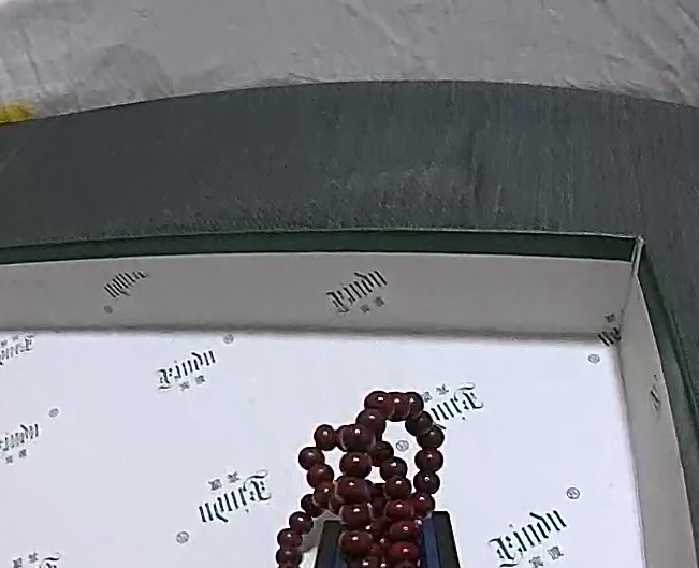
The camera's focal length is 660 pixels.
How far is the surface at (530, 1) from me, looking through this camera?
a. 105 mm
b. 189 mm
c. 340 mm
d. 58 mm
c
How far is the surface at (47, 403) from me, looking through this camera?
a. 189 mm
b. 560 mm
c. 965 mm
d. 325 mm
a
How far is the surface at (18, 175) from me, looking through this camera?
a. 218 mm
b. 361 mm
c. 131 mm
b
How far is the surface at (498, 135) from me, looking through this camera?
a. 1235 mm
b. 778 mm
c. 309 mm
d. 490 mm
c
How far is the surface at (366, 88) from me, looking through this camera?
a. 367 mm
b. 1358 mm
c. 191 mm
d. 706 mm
a
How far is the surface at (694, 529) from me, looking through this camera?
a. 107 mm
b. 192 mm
a
